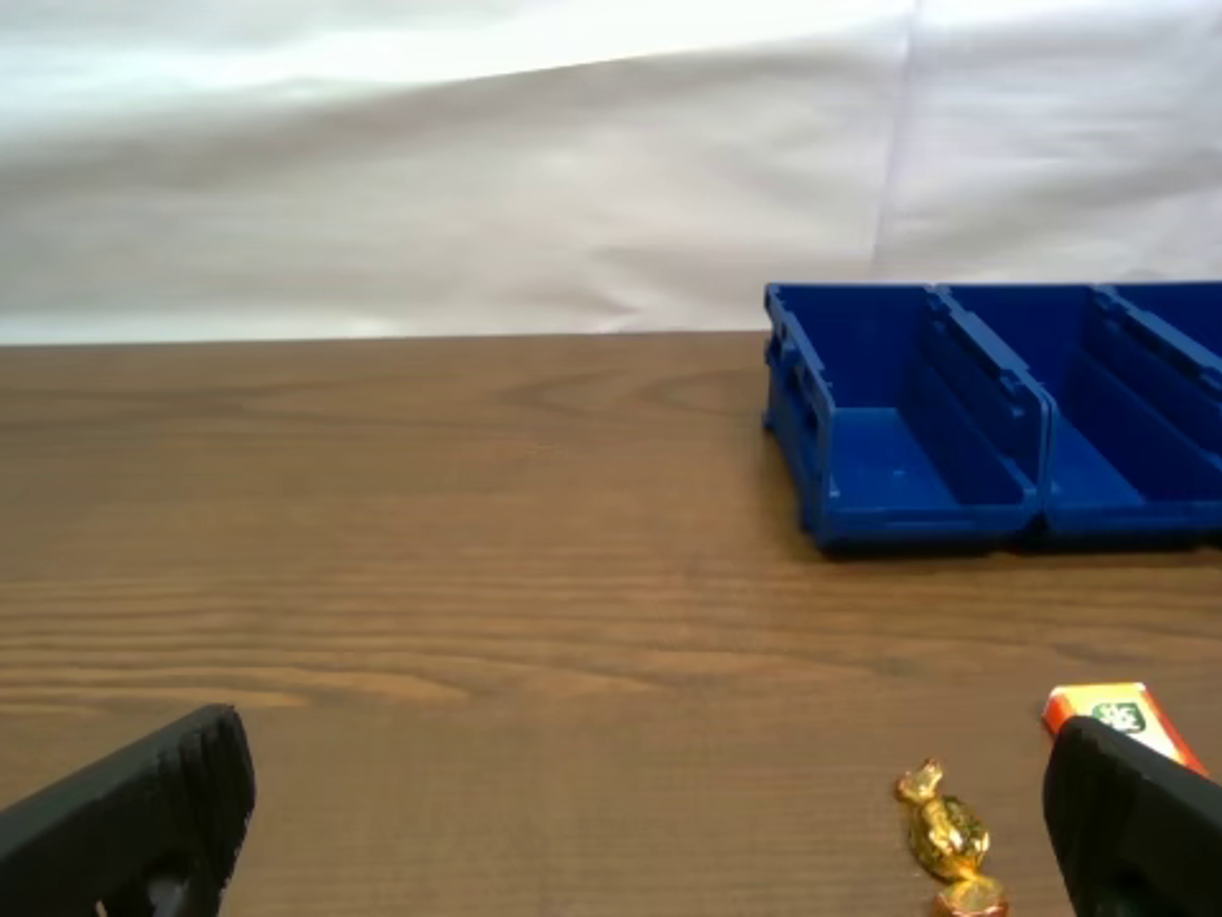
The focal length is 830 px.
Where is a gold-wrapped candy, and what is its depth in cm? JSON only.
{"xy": [945, 826], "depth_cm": 26.0}
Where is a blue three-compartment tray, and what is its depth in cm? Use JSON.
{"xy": [1126, 408], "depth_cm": 44.4}
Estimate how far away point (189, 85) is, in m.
0.51
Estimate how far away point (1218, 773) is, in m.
0.29
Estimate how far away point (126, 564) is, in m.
0.39
